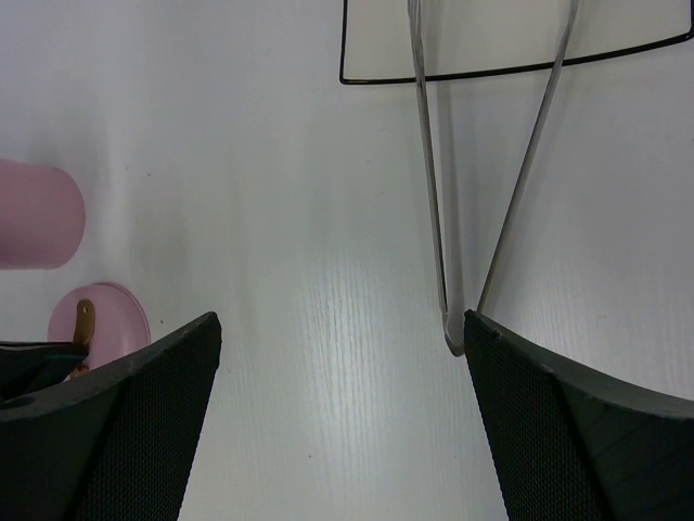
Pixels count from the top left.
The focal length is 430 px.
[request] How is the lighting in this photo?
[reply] Rather dim and soft
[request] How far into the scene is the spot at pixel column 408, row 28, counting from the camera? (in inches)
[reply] About 12.2 inches.
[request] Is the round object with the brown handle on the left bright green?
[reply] No, the round object is pink.
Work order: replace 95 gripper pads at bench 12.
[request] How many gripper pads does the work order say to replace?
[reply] 95 gripper pads
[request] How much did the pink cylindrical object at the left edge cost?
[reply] I can't tell its price from the photo.
